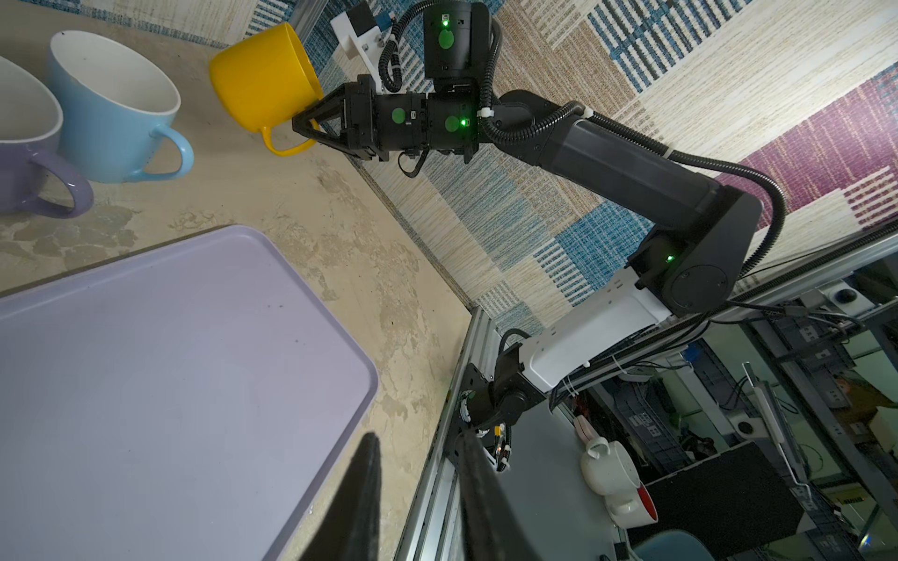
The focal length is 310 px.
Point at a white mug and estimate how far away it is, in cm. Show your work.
Position in the image: (606, 464)
Opposite edges: (585, 479), (629, 457)
Span in the image = √((629 − 585)² + (479 − 457)²) = 49 px
Real span ≈ 11.2 cm
Distance = focal length × real span / span in the image = 310 × 11.2 / 49 = 70.9 cm
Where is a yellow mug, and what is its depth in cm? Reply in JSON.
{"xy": [263, 76], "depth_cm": 32.5}
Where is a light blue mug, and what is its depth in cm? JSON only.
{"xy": [98, 94], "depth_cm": 25.1}
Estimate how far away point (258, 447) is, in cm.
29.6
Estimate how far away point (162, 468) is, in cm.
24.3
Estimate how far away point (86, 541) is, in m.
0.20
